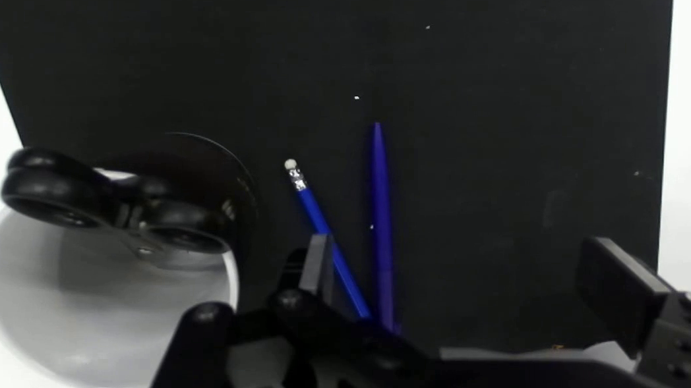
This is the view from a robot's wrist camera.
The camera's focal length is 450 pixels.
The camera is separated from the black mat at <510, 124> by 268 millimeters.
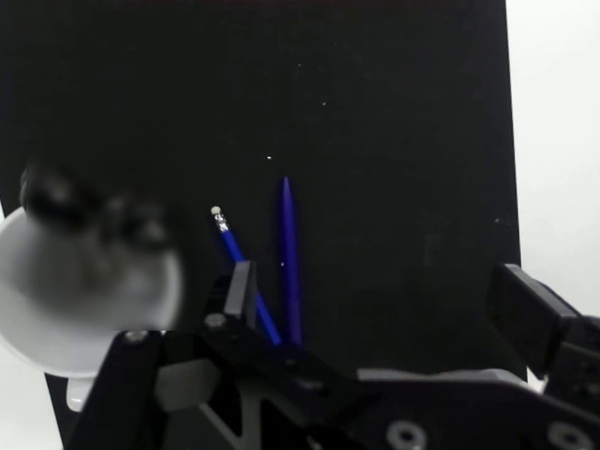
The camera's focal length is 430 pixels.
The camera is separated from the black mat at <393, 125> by 319 millimeters.
